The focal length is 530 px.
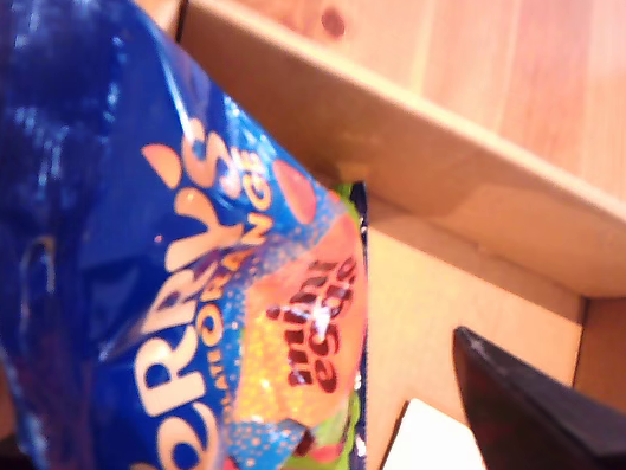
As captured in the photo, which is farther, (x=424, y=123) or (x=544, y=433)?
(x=424, y=123)

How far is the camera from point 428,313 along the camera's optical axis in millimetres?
216

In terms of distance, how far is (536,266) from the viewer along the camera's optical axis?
230mm

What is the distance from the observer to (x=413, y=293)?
8.48 inches

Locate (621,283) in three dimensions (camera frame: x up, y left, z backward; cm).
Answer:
(-1.9, -12.4, -21.8)

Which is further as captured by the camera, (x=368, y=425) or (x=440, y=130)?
(x=368, y=425)

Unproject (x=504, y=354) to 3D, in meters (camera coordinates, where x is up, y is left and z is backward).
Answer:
(-0.025, -0.041, -0.115)

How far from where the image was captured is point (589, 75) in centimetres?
27.7

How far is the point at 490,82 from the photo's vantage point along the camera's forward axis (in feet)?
0.83

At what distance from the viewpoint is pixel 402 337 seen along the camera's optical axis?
0.21 metres

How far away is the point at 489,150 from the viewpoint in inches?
6.30

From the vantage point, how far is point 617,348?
223 mm

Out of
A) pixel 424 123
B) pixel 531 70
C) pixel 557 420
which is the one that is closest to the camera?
pixel 557 420

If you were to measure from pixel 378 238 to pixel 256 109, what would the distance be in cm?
7.3

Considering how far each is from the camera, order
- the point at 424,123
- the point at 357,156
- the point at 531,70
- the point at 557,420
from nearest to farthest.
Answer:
the point at 557,420, the point at 424,123, the point at 357,156, the point at 531,70

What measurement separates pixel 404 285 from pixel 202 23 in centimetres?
12.4

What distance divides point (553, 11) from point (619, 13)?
0.05 meters

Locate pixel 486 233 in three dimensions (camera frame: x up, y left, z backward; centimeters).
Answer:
(0.0, -6.9, -21.5)

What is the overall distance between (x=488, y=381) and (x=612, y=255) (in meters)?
0.12

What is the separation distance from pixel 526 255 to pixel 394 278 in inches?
2.23

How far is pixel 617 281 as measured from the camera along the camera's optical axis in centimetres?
21.7

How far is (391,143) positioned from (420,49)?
0.301 feet

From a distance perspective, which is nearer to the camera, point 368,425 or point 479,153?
point 479,153
